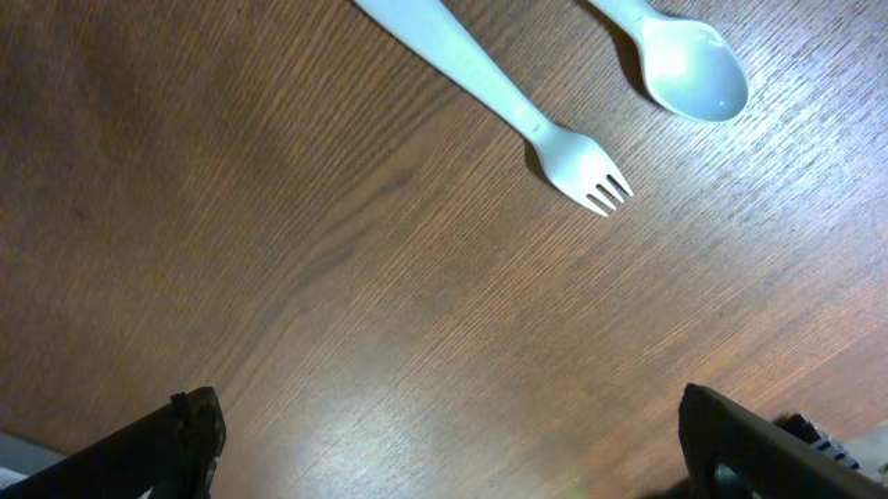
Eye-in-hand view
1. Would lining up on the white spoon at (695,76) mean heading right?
Yes
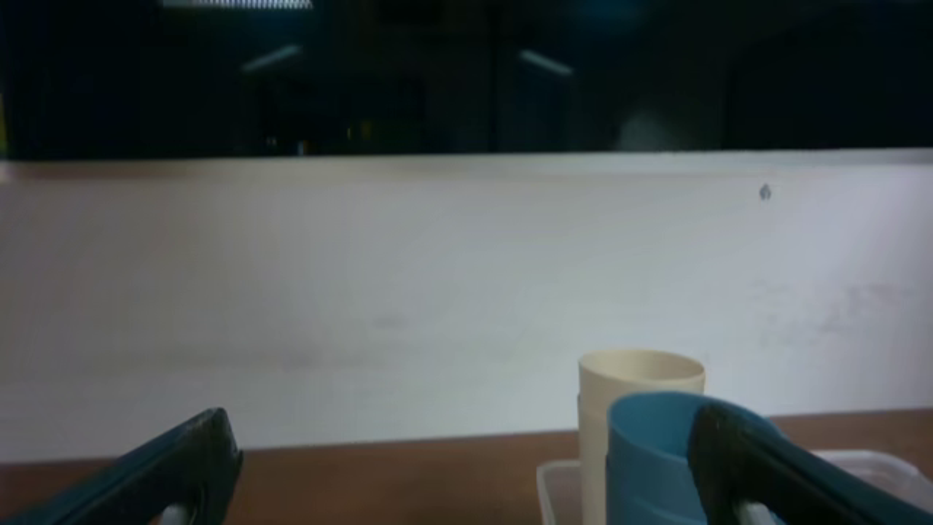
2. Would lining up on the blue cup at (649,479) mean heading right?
Yes
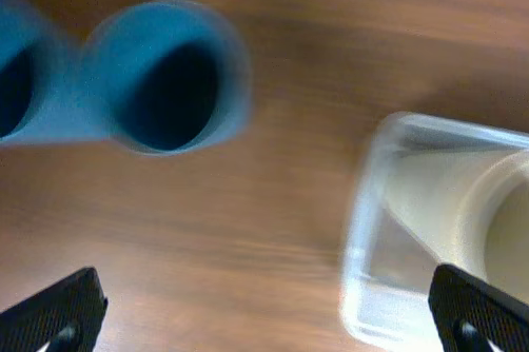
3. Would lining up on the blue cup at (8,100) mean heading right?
No
